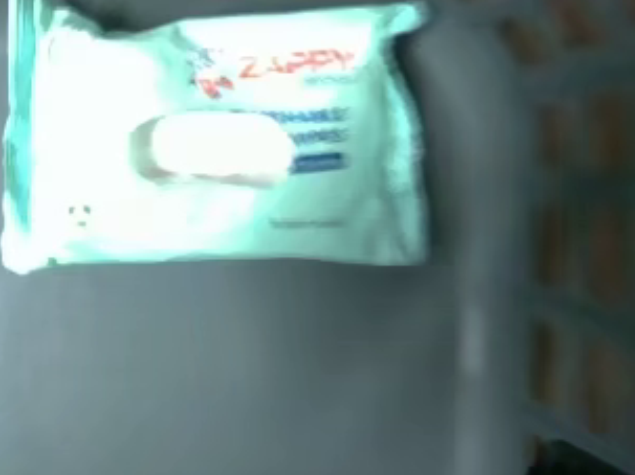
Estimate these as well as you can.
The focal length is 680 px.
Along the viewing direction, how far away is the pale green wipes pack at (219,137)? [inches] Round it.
approx. 7 in
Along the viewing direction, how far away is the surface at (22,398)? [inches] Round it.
approx. 8 in
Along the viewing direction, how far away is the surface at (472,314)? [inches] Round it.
approx. 9 in
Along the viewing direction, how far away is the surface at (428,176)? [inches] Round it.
approx. 9 in
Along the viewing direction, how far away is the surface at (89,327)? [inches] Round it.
approx. 8 in
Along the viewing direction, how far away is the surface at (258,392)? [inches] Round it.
approx. 9 in
